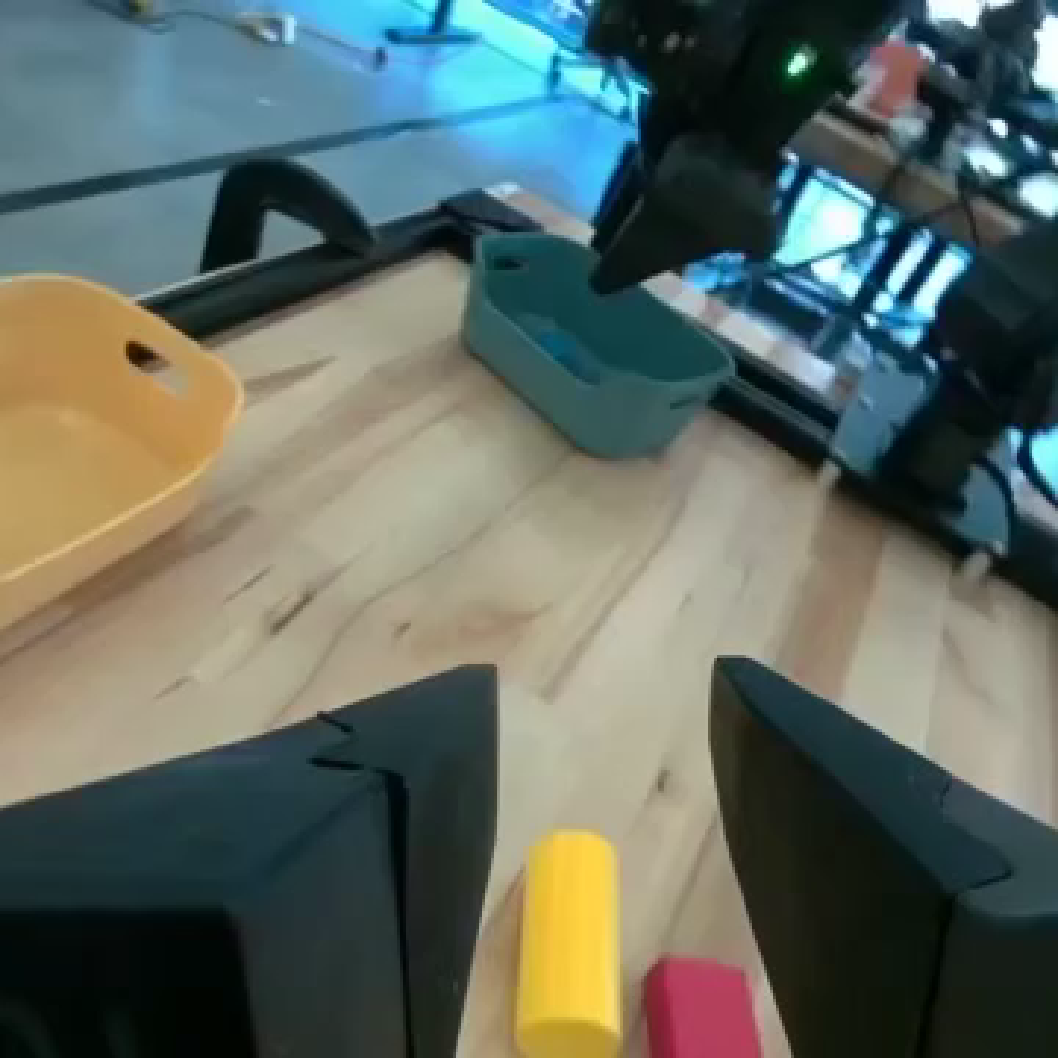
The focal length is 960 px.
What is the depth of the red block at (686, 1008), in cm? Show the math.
Real span ≈ 3.4 cm
Edges: (642, 1008), (753, 1008)
Apparent span = 753 - 642 = 111 px
Distance from the camera = focal length · real span / apparent span = 960 · 3.4 / 111 = 29.4 cm
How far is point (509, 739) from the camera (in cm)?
35.7
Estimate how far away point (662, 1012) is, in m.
0.284
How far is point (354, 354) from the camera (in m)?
0.522
